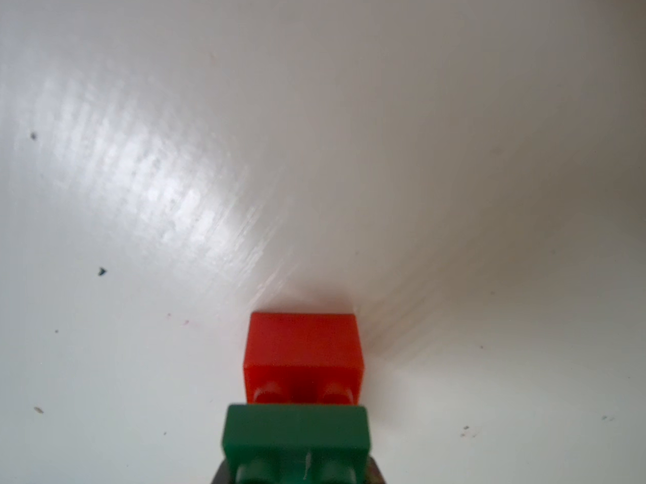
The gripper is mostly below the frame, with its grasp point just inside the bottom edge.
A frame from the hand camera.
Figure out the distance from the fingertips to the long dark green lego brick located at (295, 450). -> 2.8 centimetres
